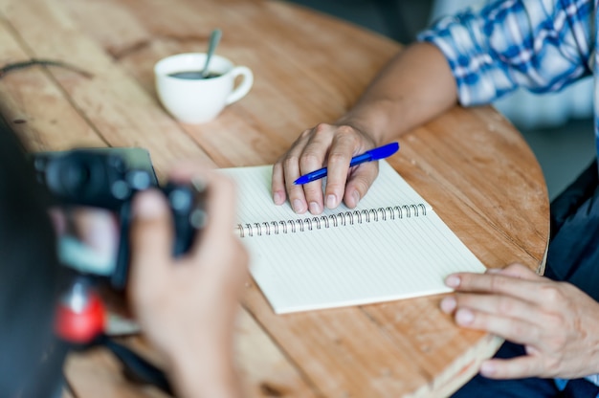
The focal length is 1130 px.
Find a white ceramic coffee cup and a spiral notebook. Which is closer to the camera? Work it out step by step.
White ceramic coffee cup: pixel (199, 90), depth: about 125.4 cm
Spiral notebook: pixel (345, 246), depth: about 107.8 cm
Depths: 107.8 < 125.4
Closer: spiral notebook
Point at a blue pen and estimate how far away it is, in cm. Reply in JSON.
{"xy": [354, 162], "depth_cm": 116.6}
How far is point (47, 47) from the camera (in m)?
1.43
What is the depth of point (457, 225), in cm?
113.6
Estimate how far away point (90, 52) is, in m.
1.43
